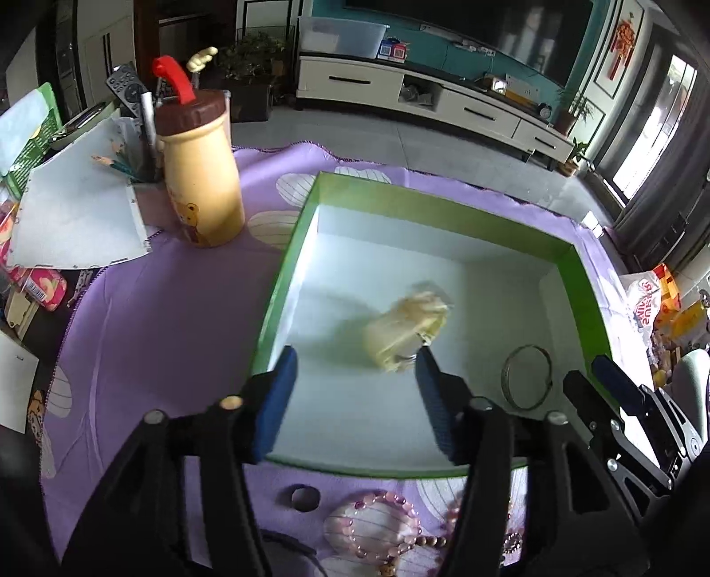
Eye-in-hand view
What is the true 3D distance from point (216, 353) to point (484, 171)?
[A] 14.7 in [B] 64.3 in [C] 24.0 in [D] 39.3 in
B
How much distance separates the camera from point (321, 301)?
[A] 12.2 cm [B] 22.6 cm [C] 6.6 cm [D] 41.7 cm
B
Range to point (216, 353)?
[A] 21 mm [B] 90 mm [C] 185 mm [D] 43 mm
C
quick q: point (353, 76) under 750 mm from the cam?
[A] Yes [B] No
B
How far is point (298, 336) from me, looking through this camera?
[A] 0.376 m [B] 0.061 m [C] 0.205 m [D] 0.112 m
C
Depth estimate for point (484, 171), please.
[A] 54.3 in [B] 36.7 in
A
